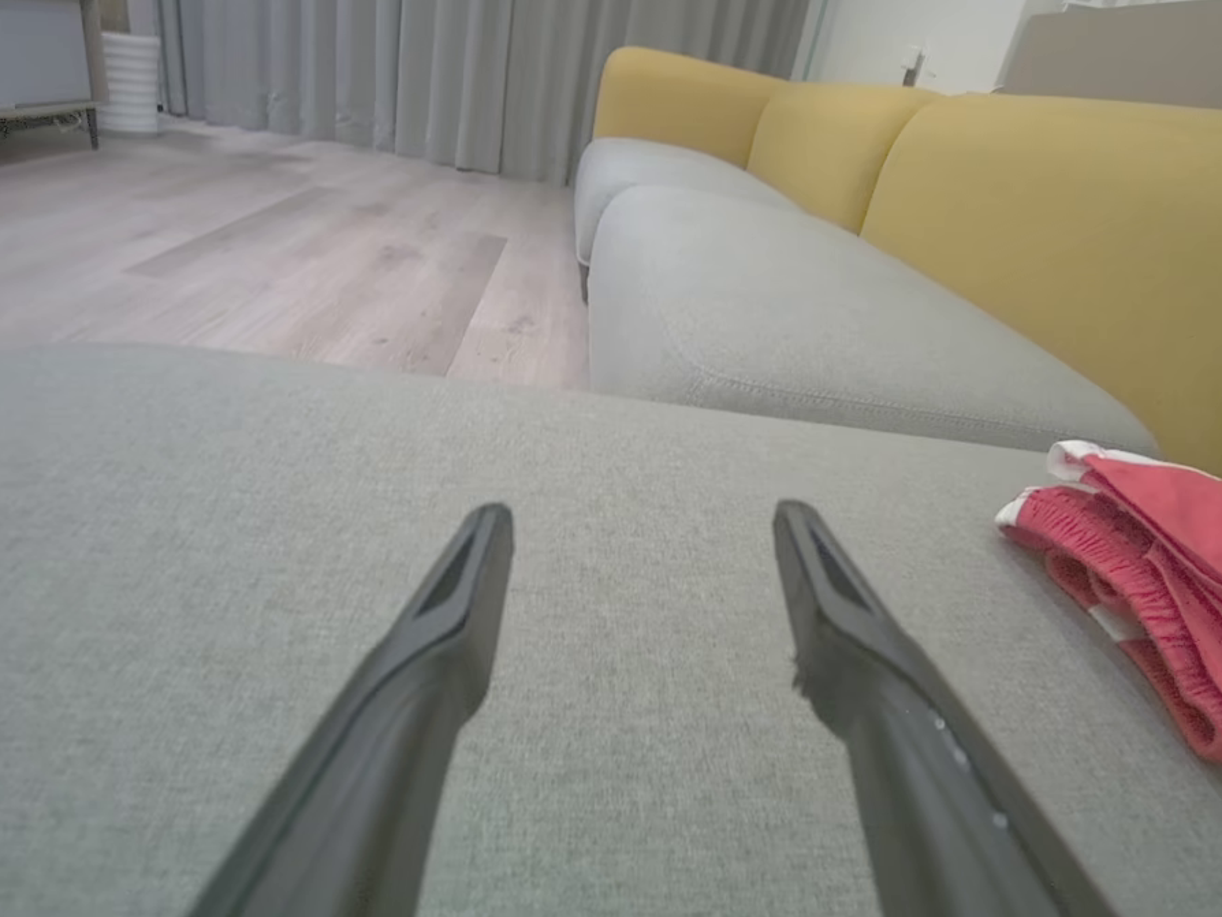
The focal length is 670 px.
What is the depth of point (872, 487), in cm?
35.1
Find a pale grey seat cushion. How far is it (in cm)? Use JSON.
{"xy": [763, 319], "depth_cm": 68.1}
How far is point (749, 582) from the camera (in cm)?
25.8
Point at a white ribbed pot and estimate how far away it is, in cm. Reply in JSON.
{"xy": [130, 52], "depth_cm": 237.6}
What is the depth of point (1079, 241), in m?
0.914
